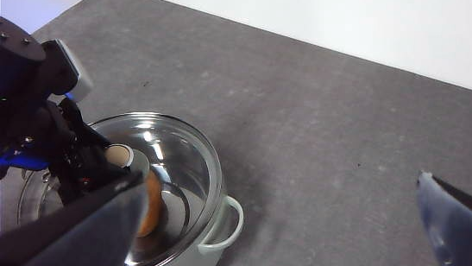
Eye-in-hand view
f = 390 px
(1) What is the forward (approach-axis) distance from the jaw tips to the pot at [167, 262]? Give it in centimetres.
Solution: Looks like 21.8 cm.
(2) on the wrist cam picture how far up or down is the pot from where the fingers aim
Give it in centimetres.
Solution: Around 24.0 cm down, I think.
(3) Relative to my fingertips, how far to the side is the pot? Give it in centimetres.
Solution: Looks like 12.4 cm left.
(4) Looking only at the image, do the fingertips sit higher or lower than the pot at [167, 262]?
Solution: In the image, the fingertips appear higher than the pot at [167, 262].
